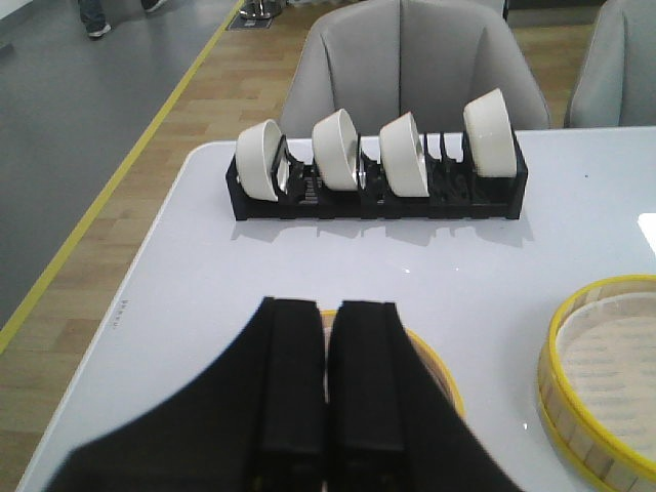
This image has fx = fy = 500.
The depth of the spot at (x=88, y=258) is 200 cm.
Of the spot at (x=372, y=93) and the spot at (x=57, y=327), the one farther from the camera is the spot at (x=57, y=327).
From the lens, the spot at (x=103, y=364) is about 56 cm away.
